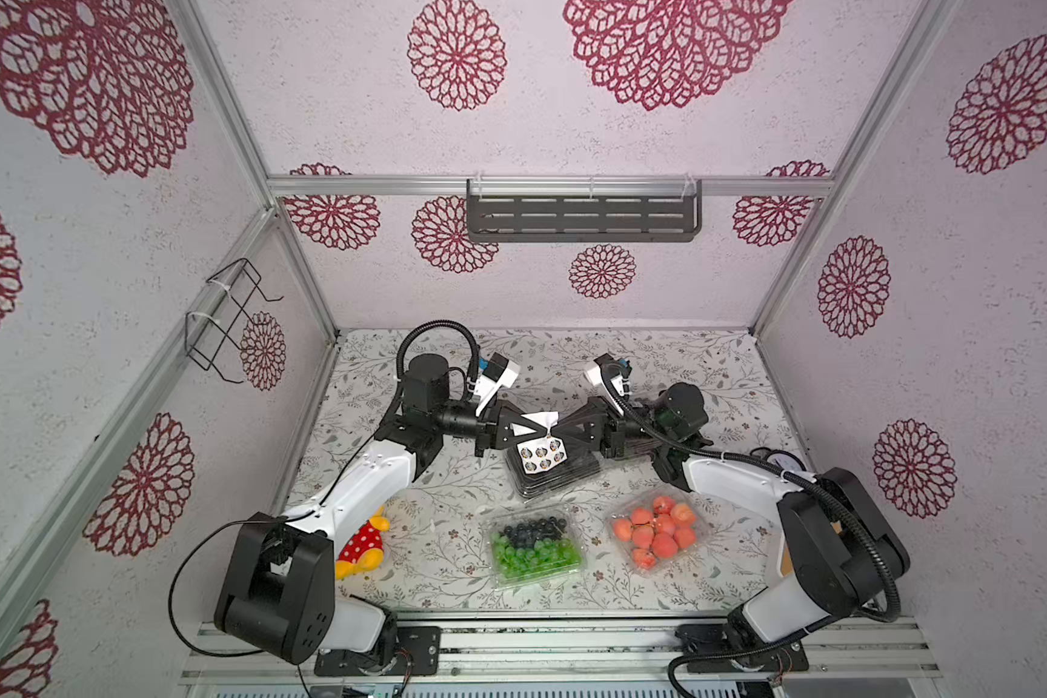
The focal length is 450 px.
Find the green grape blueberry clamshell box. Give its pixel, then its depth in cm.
(531, 547), 82.4 cm
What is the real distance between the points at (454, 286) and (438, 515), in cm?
57.6
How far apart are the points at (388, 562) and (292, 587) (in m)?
0.459
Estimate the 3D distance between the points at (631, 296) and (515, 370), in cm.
67.2
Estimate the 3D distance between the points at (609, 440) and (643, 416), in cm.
6.6
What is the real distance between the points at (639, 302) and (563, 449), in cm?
63.7
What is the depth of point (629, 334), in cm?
123.6
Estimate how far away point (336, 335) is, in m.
1.257
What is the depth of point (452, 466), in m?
0.980
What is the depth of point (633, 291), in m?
1.195
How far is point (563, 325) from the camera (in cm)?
127.5
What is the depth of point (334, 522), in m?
0.468
